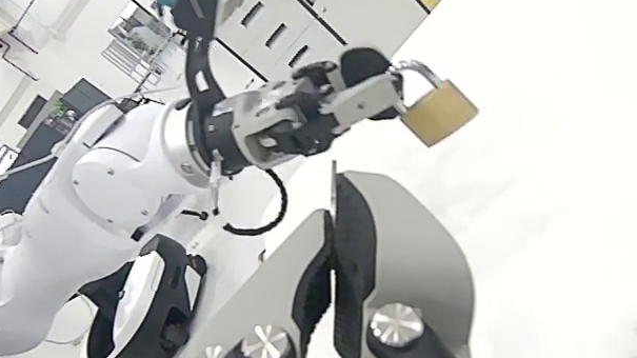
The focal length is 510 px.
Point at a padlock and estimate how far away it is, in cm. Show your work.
Pixel: (442, 110)
Endpoints: (411, 130), (456, 88)
Apparent size = √((456 − 411)² + (130 − 88)²) = 62 px
Actual size ≈ 3.9 cm
Distance from the camera = focal length × actual size ÷ apparent size = 510 × 3.9 ÷ 62 = 32.1 cm
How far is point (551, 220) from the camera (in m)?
0.33
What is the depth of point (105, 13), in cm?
560.8
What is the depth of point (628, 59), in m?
0.35
